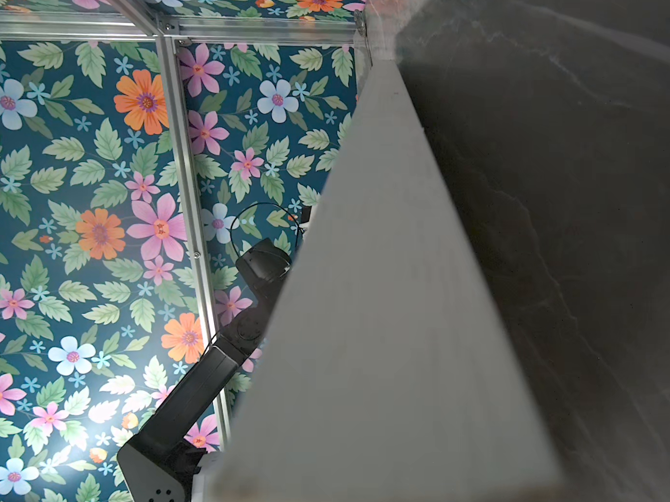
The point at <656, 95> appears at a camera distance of 3.9 inches.
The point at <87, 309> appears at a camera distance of 33.3 inches.
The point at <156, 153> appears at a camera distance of 30.6 inches.
